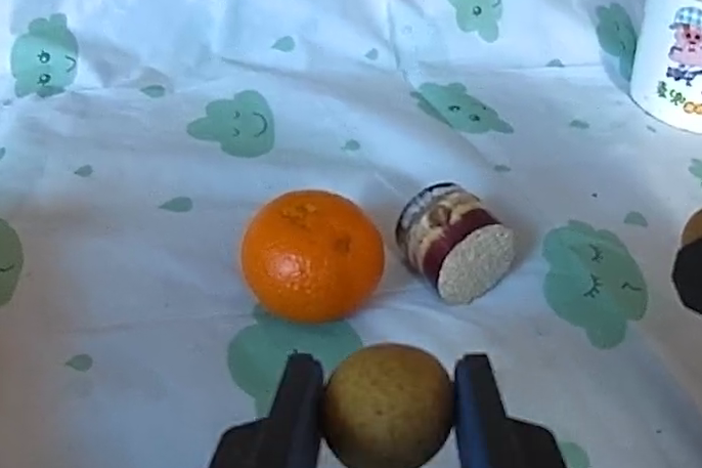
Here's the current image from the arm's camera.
**Question:** which is nearer, the greenish-brown round fruit @ column 385, row 410 or the small snack @ column 447, row 234
**Answer:** greenish-brown round fruit

**Question:** The small snack @ column 447, row 234 width (mm)? Digits only.
**Answer:** 43

